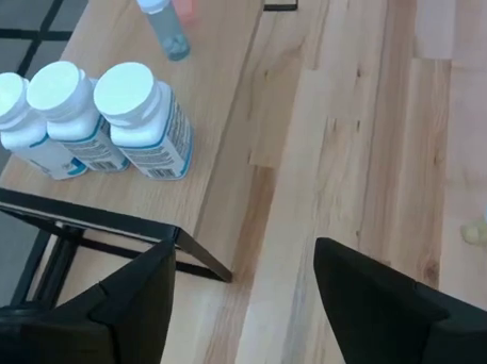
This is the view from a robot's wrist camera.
Gripper yanks the small pale-blue-capped bottle located at (174, 51) sideways, camera view: which way does it go, right or left?
=> right
To reach the round whitish cap located at (125, 86) from the image centre, should the gripper move away from or towards the image's left edge?
=> towards
With the picture turned half a revolution, where would the round whitish cap located at (125, 86) lie relative to the gripper, right or left?
=> right
